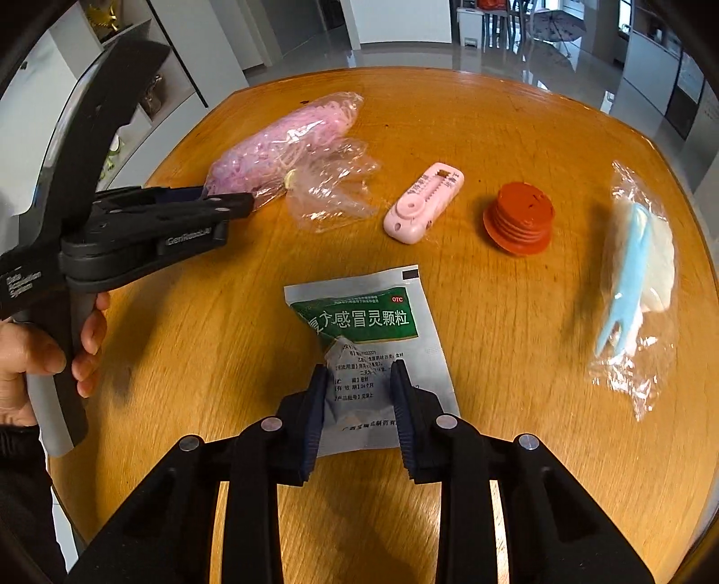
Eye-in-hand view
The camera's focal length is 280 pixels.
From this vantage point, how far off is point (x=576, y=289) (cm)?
11.3
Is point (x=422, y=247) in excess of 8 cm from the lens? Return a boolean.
true
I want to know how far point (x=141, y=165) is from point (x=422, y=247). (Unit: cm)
118.5
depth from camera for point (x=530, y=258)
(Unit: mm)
126
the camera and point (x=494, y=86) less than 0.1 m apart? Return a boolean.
false
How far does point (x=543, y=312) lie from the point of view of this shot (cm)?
11.3
